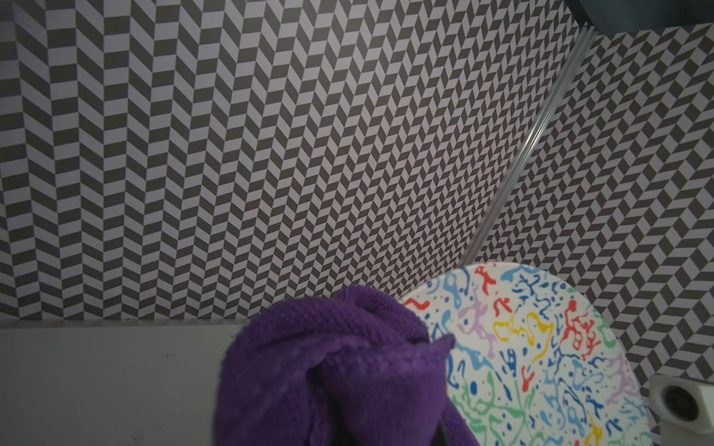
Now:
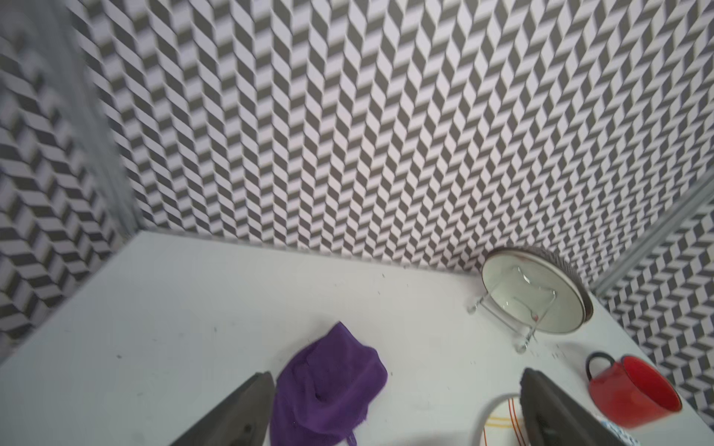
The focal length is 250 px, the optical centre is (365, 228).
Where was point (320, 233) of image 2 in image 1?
[151, 300]
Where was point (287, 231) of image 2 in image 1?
[103, 303]
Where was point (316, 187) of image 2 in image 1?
[141, 254]
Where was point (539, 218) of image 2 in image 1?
[366, 262]
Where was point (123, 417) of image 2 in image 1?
out of view
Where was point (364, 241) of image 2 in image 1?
[207, 301]
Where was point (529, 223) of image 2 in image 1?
[359, 267]
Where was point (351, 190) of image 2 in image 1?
[186, 253]
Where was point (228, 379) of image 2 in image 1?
out of view
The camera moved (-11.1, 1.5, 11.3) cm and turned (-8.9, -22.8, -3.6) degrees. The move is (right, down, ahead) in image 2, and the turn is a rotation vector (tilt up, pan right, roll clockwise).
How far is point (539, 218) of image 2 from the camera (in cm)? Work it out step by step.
Same point in image 1: (366, 262)
Lens distortion: small
With the camera's turn undone = (366, 262) rotated by (8.9, 22.8, 3.6) degrees = (470, 227)
Parallax in x = 470 - 539 = -69 px
Pixels from centre = 470 - 365 = 105 px
Depth = (focal length * move right - pixels from centre * move ahead) / parallax = (250 * (-11.1) - 105 * 11.3) / (-69) = (-2775 - 1186.5) / (-69) = -3961.5 / (-69) = 57.4 cm
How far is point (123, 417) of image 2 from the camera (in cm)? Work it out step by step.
Same point in image 1: out of view, so can't triangulate
Depth by eye ≈ 28.9 cm
